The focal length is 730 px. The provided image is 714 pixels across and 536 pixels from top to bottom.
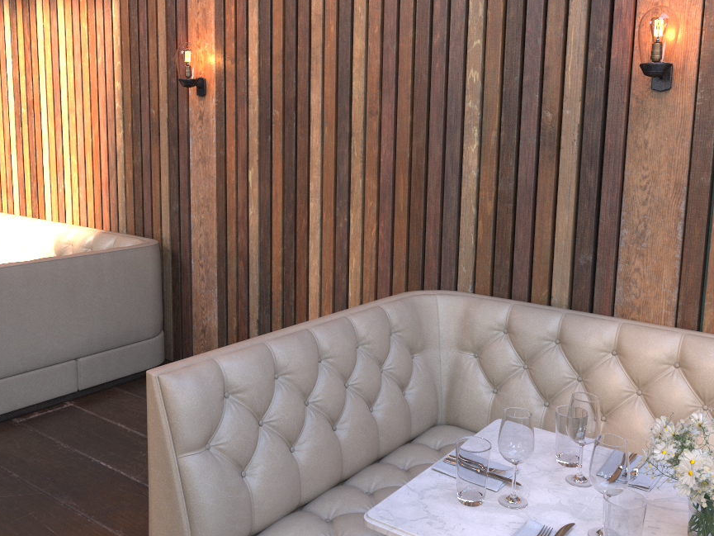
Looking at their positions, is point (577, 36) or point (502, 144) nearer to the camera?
point (577, 36)

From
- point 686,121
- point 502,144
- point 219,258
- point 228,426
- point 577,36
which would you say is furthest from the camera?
point 219,258

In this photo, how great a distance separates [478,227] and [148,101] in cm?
256

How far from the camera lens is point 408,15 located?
354 centimetres

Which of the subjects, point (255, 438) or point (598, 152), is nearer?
point (255, 438)

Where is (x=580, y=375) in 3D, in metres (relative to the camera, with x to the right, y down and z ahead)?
(0.92, 0.44, 3.04)

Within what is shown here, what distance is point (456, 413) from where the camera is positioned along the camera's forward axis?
3.30 m

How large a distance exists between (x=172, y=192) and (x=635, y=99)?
3.00 m

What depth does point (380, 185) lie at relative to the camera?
149 inches

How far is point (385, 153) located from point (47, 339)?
85.2 inches

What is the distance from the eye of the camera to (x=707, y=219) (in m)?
2.88

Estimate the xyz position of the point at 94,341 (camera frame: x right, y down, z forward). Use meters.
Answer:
(-1.56, 0.44, 4.37)

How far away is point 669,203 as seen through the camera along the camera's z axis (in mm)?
2951

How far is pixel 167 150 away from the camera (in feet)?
15.7

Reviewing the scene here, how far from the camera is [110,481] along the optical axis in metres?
3.38

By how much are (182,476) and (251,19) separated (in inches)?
110

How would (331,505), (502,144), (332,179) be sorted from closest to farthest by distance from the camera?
(331,505) < (502,144) < (332,179)

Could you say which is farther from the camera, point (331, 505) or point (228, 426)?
point (331, 505)

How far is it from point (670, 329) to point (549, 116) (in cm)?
103

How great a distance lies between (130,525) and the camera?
3027 millimetres

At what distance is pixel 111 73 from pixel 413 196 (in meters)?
2.60

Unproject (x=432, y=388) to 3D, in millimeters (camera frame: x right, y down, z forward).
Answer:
(340, 539, 3300)

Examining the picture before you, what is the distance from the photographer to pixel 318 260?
4115mm
